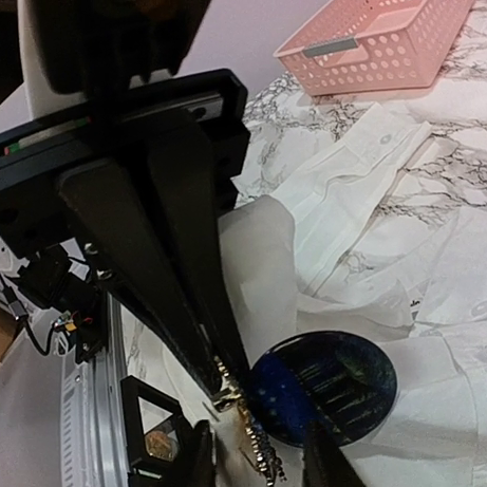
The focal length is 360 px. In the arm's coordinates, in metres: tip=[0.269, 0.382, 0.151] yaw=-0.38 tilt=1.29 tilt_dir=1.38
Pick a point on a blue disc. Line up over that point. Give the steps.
Blue disc: pixel (333, 379)
Going straight down, the gripper lands at: (258, 434)
Error right in the picture ≈ 0.024 m
Error up in the picture ≈ 0.011 m
Picture right, in the arm's axes = (cos(yaw), sin(yaw)) = (cos(-0.38), sin(-0.38)) = (0.929, -0.371)
Picture up, in the arm's axes = (-sin(yaw), cos(yaw)) = (0.371, 0.929)
Move = error right × picture right + error up × picture up = 0.024 × (0.929, -0.371) + 0.011 × (0.371, 0.929) = (0.026, 0.001) m
New position = tip + move = (0.269, 0.382) + (0.026, 0.001) = (0.295, 0.383) m
Distance to move = √(0.026² + 0.001²) = 0.026 m
Lined up before moving (within 0.02 m)? 0.026 ≥ 0.02, so no
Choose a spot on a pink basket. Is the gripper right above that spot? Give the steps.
Pink basket: pixel (375, 43)
Going straight down, the gripper lands at: (258, 434)
Error right in the picture ≈ 0.126 m
Error up in the picture ≈ 0.348 m
Picture right, in the arm's axes = (cos(yaw), sin(yaw)) = (cos(-0.38), sin(-0.38)) = (0.929, -0.371)
Picture up, in the arm's axes = (-sin(yaw), cos(yaw)) = (0.371, 0.929)
Move = error right × picture right + error up × picture up = 0.126 × (0.929, -0.371) + 0.348 × (0.371, 0.929) = (0.246, 0.277) m
New position = tip + move = (0.269, 0.382) + (0.246, 0.277) = (0.515, 0.659) m
Distance to move = √(0.246² + 0.277²) = 0.370 m
Lined up (within 0.02 m)? 0.370 ≥ 0.02, so no
